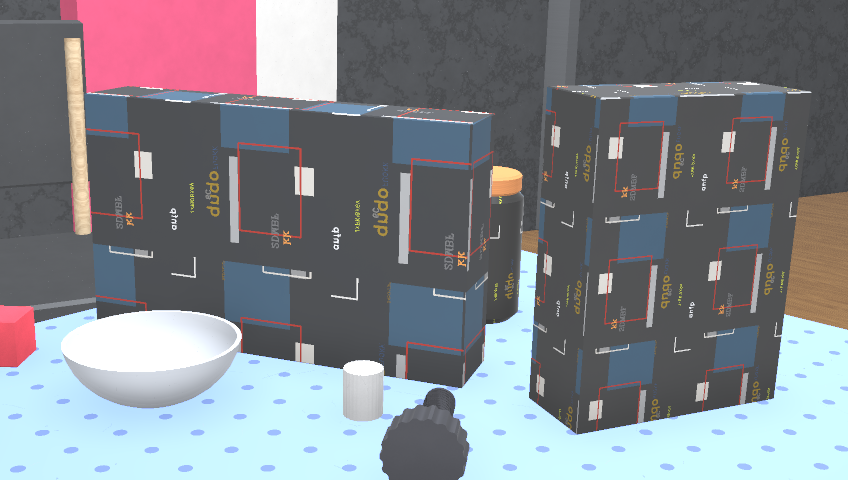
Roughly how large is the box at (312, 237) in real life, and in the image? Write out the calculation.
Actual size ≈ 30.4 cm
Endpoints: (92, 221), (488, 251)
Size in pixels = √((488 − 92)² + (251 − 221)²) = 397 px
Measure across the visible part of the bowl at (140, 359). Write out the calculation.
Actual size ≈ 10.5 cm
Endpoints: (64, 359), (233, 359)
Size in pixels = 233 − 64 = 169 px
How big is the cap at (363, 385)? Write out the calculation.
Actual size ≈ 3.9 cm
Endpoints: (363, 360), (363, 421)
Size in pixels = 421 − 360 = 61 px
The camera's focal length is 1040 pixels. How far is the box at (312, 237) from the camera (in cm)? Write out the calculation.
Distance from the camera = focal length × actual size ÷ size in pixels = 1040 × 30.4 ÷ 397 = 79.6 cm
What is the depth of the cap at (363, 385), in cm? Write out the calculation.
Distance from the camera = focal length × actual size ÷ size in pixels = 1040 × 3.9 ÷ 61 = 66.5 cm
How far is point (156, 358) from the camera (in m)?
0.734
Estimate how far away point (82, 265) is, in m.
1.743
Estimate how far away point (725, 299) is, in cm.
67.8
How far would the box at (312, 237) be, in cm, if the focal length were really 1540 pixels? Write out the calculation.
Distance from the camera = focal length × actual size ÷ size in pixels = 1540 × 30.4 ÷ 397 = 117.9 cm
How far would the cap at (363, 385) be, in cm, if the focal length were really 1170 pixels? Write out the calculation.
Distance from the camera = focal length × actual size ÷ size in pixels = 1170 × 3.9 ÷ 61 = 74.8 cm
